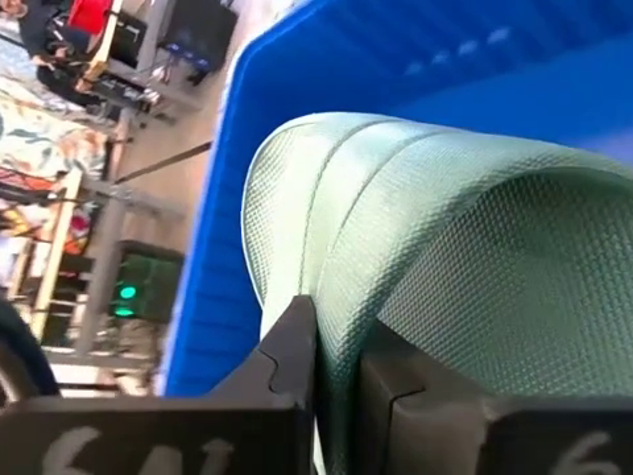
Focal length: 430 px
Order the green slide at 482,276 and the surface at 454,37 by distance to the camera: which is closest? The green slide at 482,276.
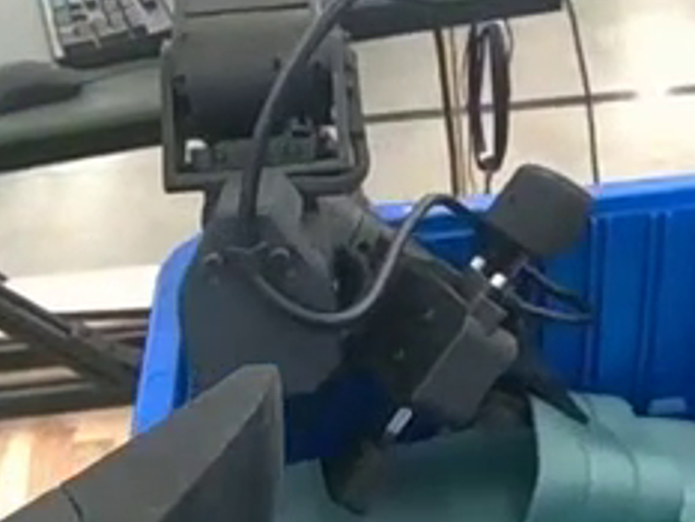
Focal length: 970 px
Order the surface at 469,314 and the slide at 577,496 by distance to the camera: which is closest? The surface at 469,314.
